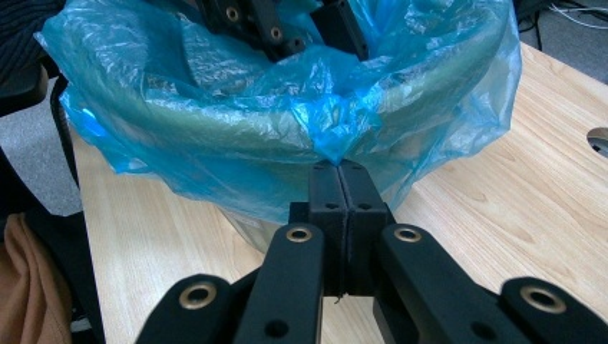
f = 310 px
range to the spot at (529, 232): 27.8 centimetres
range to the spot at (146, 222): 31.0 centimetres
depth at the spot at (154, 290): 27.0 centimetres
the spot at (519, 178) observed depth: 31.2 centimetres
